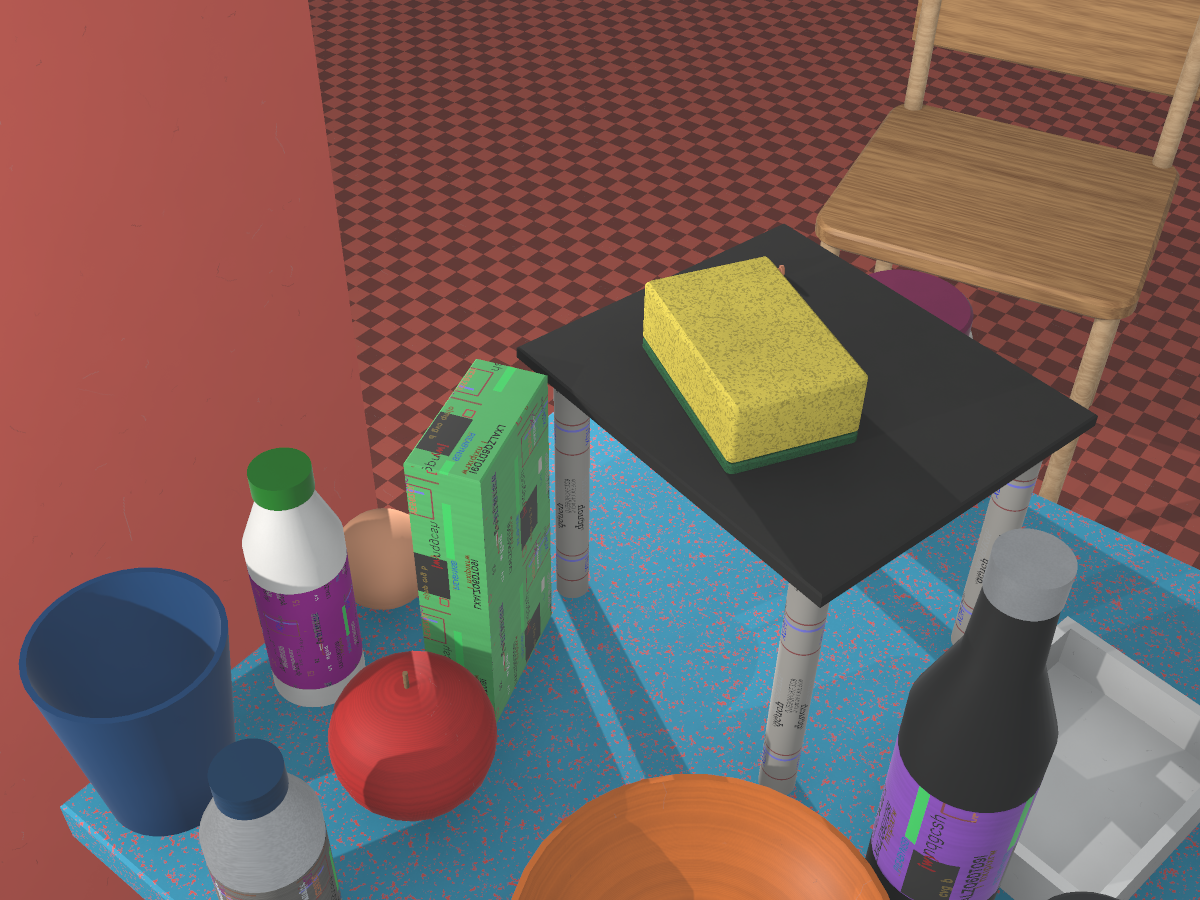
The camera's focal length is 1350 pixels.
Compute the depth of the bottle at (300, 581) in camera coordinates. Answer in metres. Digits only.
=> 0.650
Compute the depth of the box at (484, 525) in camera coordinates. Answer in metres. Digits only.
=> 0.609
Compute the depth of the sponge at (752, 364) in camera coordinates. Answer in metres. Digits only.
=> 0.597
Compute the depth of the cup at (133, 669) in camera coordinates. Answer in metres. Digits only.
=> 0.668
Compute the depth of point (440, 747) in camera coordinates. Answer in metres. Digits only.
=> 0.620
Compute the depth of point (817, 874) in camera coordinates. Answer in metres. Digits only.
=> 0.618
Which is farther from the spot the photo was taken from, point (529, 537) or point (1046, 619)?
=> point (529, 537)
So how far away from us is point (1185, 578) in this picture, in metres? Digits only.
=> 0.791
